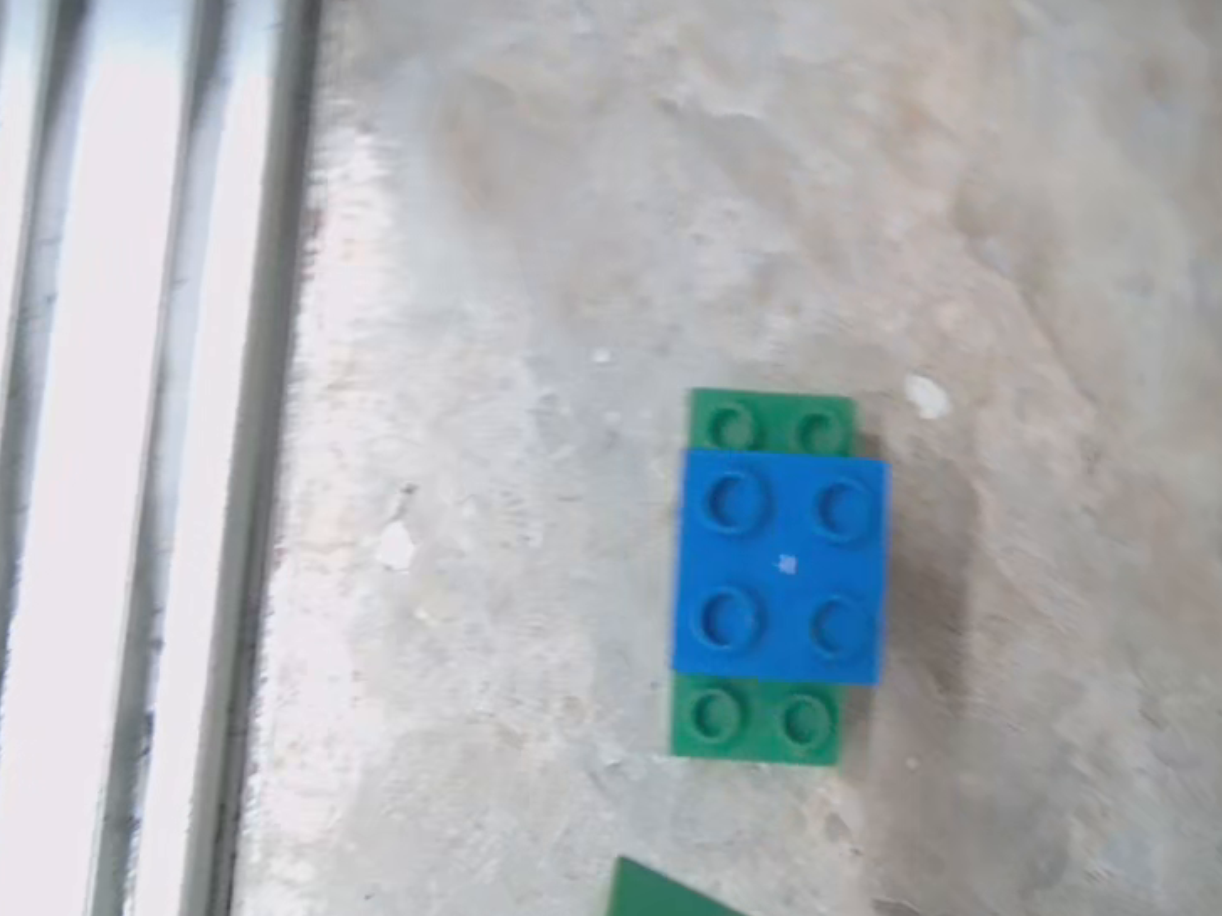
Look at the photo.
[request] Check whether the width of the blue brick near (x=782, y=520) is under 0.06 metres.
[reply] yes
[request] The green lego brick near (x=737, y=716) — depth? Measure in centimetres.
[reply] approximately 20.2 centimetres
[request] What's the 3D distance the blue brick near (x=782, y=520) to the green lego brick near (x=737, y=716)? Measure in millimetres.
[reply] approximately 40 millimetres
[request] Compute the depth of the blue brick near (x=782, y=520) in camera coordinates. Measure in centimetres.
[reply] approximately 18.2 centimetres
